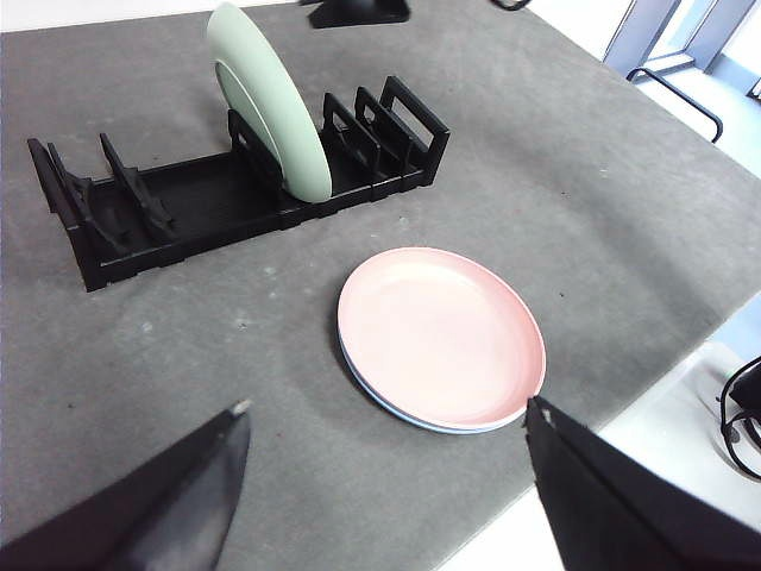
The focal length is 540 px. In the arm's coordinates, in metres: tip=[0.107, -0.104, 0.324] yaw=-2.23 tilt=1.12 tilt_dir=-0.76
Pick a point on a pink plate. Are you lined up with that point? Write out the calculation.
Pink plate: at (442, 339)
Going straight down, the gripper lands: below the image
Error right in the image: about 0.110 m
Error up in the image: about 0.257 m
Image right, in the arm's axes = (cos(yaw), sin(yaw)) = (cos(-2.23), sin(-2.23)) = (-0.612, -0.790)
Image up, in the arm's axes = (-sin(yaw), cos(yaw)) = (0.790, -0.612)
Move = error right * image right + error up * image up = 0.110 * (-0.612, -0.790) + 0.257 * (0.790, -0.612) = (0.136, -0.244) m
New position = tip + move = (0.107, -0.104) + (0.136, -0.244) = (0.243, -0.348) m
Distance to move = sqrt(0.136^2 + (-0.244)^2) = 0.279 m
Lined up (within 0.02 m)? 0.279 >= 0.02, so no
